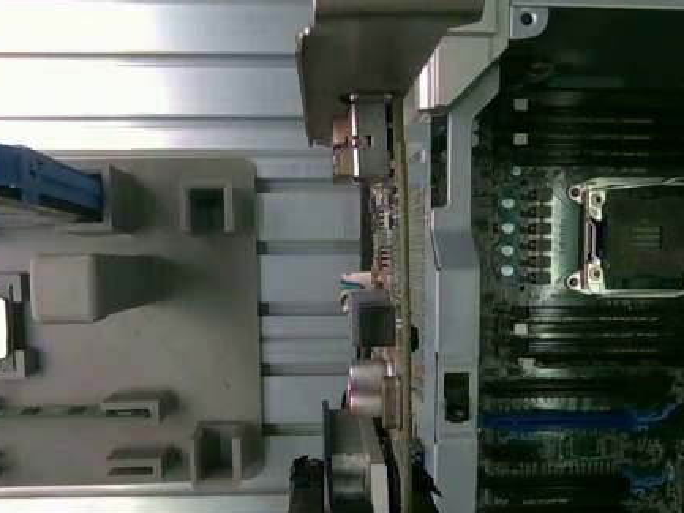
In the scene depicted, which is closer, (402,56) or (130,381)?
(402,56)

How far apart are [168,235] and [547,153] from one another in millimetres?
242

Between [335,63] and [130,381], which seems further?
[130,381]

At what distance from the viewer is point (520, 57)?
327 mm

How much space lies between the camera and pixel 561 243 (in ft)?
1.28

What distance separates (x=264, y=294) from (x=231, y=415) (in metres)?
0.08

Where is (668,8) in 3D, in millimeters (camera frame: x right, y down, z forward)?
(126, -95, 245)

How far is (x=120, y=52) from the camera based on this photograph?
0.40 m

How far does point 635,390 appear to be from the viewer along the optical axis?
393 millimetres

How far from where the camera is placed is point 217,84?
40.1 cm

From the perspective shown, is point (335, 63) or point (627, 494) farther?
point (627, 494)

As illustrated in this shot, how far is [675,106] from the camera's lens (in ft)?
1.29

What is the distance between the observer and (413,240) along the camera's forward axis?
0.960 feet

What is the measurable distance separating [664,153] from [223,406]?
1.052ft

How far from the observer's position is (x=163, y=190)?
39.4cm

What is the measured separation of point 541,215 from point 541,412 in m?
0.12

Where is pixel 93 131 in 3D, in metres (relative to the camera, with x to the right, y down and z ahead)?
(-0.158, -0.079, 0.398)

